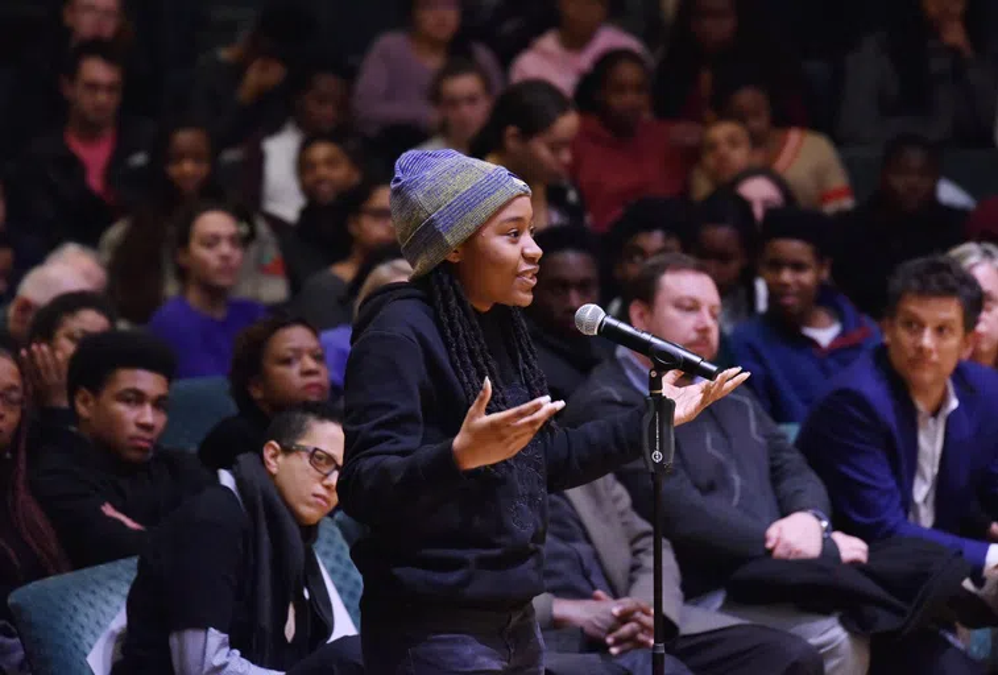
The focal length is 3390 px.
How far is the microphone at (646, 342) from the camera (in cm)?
536.3
